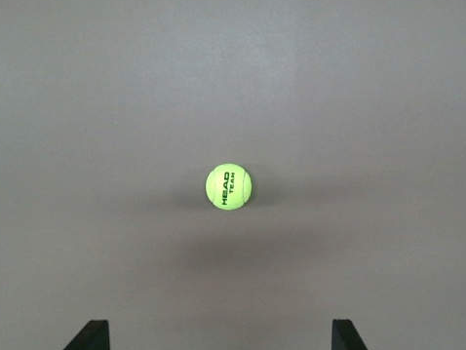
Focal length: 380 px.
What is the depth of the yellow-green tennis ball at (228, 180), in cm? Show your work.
Physical size: about 6.4 cm
Endpoints: (228, 164), (228, 210)
Size in pixels = 210 - 164 = 46 px
Distance = focal length * physical size / size in pixels = 380 * 6.4 / 46 = 52.9 cm
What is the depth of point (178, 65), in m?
0.549
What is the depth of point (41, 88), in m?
0.556
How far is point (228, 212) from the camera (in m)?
0.590
